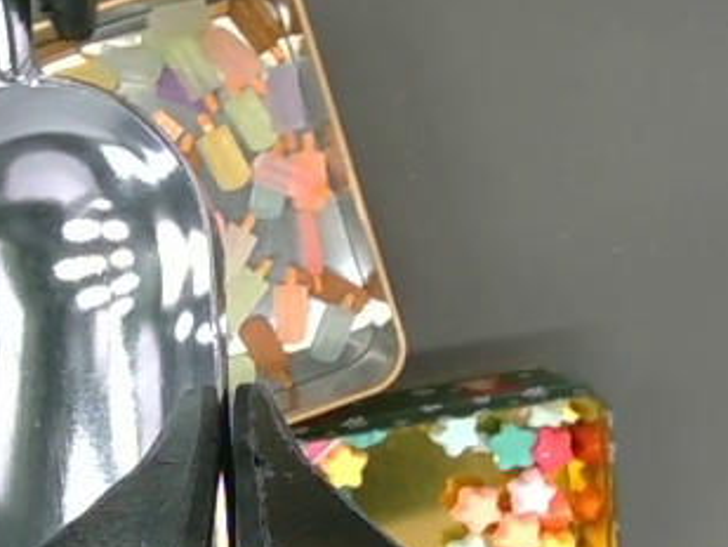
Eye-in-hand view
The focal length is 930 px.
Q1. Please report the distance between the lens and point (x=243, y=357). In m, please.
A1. Estimated at 0.422 meters.

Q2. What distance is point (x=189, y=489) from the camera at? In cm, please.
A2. Depth: 9.8 centimeters.

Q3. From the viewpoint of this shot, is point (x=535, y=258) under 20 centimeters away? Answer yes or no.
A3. No

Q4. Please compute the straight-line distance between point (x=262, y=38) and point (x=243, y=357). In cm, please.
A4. 14.3 centimeters or so.

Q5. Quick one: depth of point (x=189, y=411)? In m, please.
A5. Somewhere near 0.128 meters.

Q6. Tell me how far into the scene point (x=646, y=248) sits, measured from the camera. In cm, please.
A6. 47.2 centimeters, roughly.

